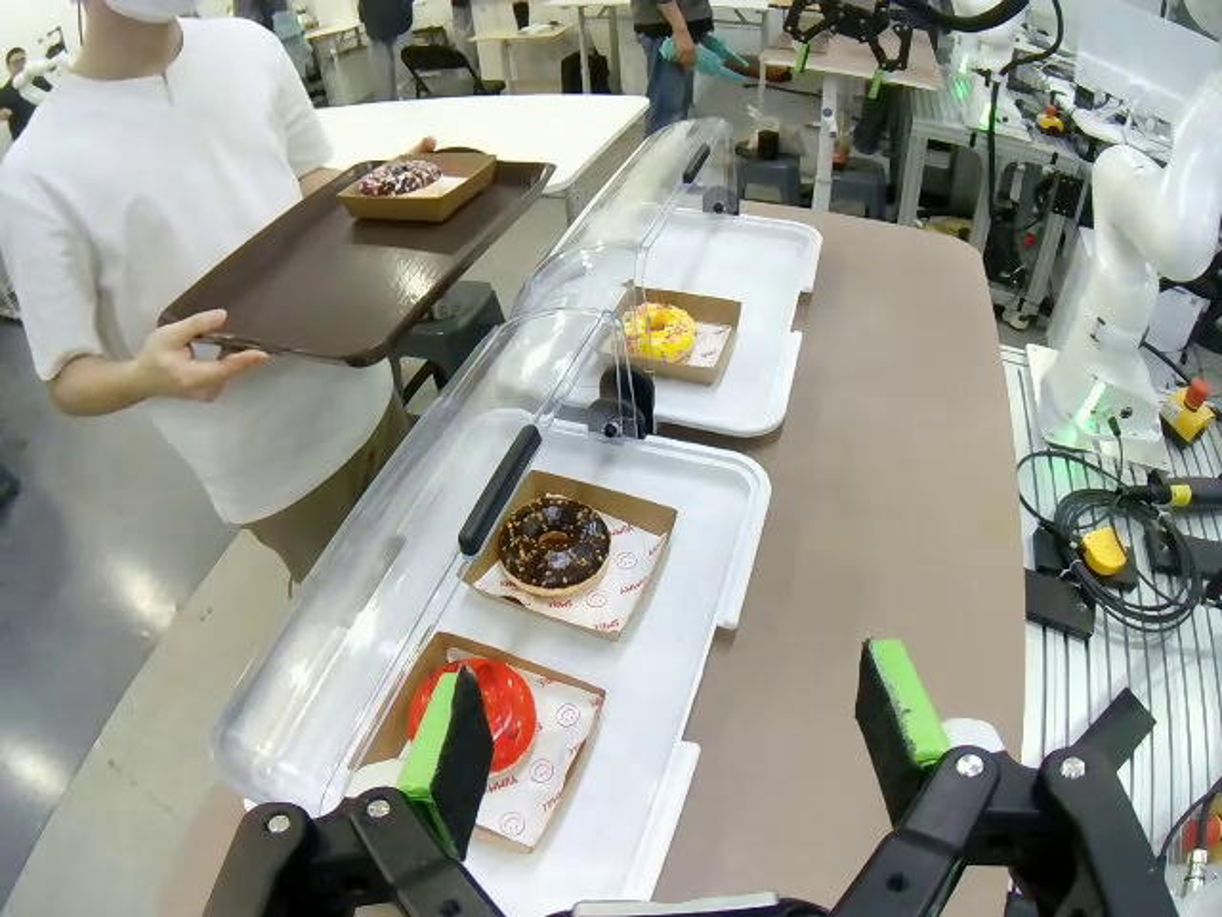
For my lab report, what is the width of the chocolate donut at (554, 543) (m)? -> approx. 0.09 meters
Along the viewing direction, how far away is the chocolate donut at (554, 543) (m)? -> approx. 0.56 meters
